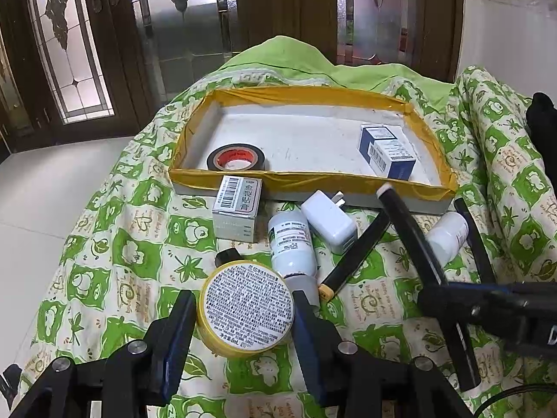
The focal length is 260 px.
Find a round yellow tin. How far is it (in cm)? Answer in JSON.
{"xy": [246, 308], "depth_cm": 10.1}
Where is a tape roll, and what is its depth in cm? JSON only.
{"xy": [235, 157], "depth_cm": 29.2}
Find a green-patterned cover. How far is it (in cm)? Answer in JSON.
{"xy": [106, 275], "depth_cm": 18.9}
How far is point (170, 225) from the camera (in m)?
0.233
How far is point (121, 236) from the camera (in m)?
0.204
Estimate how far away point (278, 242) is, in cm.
19.6
